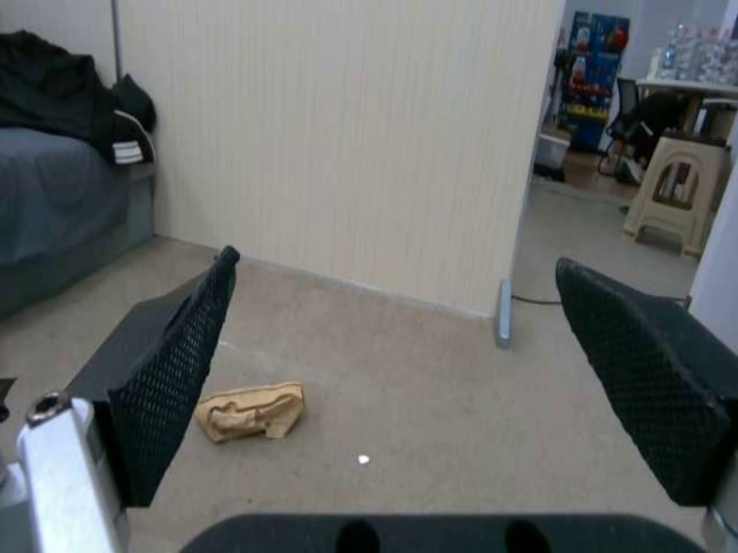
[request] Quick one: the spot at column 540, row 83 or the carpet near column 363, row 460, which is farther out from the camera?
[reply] The spot at column 540, row 83
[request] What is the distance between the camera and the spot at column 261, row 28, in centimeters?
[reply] 108.7 centimeters
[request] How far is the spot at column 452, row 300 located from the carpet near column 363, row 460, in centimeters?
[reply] 60.8 centimeters
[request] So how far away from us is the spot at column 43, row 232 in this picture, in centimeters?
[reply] 86.6 centimeters
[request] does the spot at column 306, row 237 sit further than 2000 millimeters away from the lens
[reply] No
